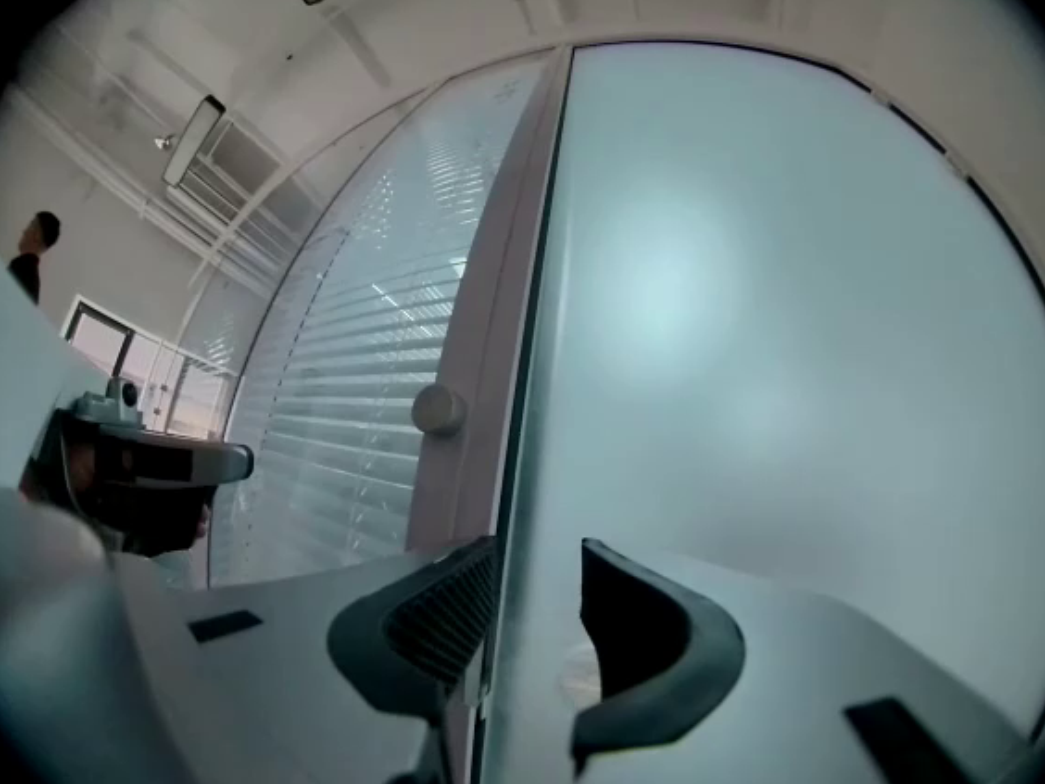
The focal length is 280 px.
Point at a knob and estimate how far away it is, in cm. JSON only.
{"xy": [438, 408], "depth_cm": 16.3}
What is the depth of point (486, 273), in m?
0.195
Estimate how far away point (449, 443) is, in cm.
16.0
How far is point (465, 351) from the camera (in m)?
0.177
